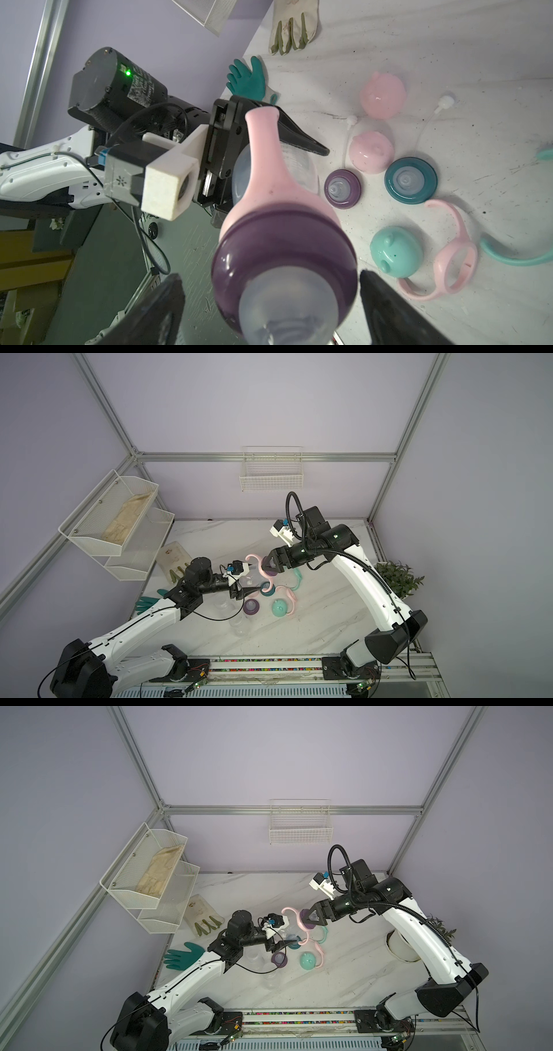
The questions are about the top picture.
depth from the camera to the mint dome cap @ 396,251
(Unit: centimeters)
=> 29.8 cm
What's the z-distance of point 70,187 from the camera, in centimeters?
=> 35.3 cm
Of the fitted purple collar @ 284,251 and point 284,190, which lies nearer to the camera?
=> The fitted purple collar @ 284,251
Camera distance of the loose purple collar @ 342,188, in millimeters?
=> 377 mm
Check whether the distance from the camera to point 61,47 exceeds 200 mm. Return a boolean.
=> True
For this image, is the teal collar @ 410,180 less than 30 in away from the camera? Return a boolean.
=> True
